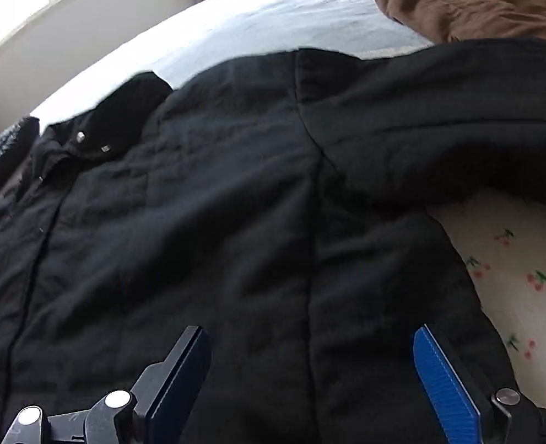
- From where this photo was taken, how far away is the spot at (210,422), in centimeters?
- 11.0 cm.
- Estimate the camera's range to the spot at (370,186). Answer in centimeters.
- 15.0 cm.
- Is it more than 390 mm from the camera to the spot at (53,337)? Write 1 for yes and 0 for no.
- 0
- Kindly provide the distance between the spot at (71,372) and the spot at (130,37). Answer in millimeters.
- 2557 mm.
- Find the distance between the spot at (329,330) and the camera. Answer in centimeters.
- 11.7 cm.
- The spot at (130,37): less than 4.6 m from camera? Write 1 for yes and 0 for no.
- 1
